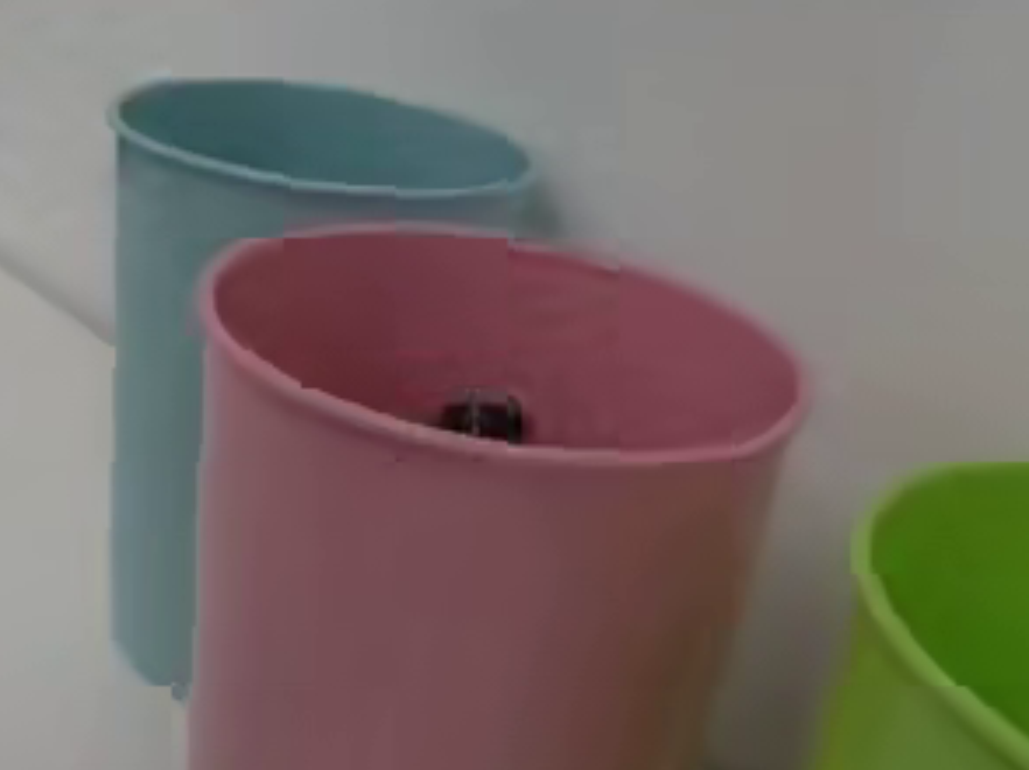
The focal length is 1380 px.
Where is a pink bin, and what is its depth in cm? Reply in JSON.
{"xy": [442, 743], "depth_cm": 33.8}
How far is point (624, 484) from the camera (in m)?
0.31
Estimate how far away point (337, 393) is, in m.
0.42
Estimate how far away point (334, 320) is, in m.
0.41
